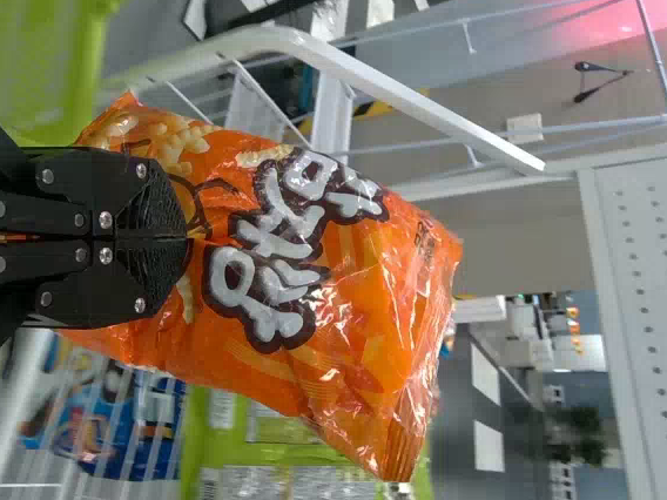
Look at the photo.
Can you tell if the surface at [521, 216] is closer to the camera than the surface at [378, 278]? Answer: No
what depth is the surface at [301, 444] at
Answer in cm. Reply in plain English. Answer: Approximately 40.0 centimetres.
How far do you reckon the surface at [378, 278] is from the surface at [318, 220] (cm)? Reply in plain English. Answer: I'd say 3.3 centimetres.
